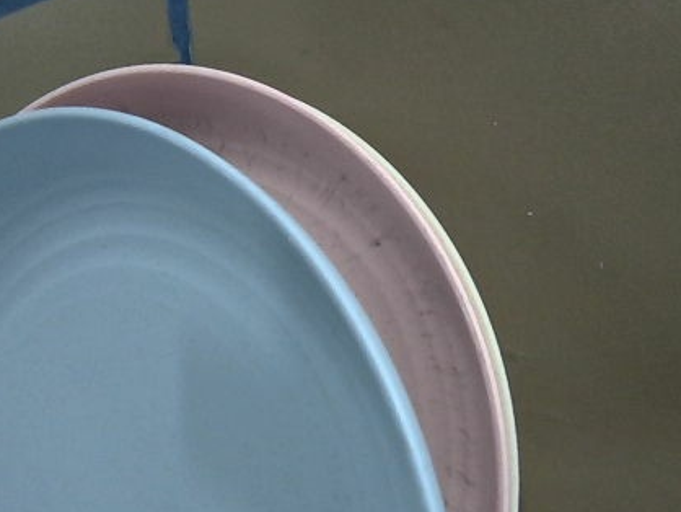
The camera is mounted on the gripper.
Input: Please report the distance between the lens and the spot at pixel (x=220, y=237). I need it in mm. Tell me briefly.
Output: Somewhere near 202 millimeters.
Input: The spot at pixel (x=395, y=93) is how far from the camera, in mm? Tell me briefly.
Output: Approximately 239 millimeters.
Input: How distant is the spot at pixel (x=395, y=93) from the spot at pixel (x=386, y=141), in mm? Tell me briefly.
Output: I'd say 15 millimeters.
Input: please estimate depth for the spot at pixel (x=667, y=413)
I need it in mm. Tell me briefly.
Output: It's about 204 millimeters away.
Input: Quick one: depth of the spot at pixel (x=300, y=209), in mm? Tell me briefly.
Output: The spot at pixel (x=300, y=209) sits about 233 millimeters away.
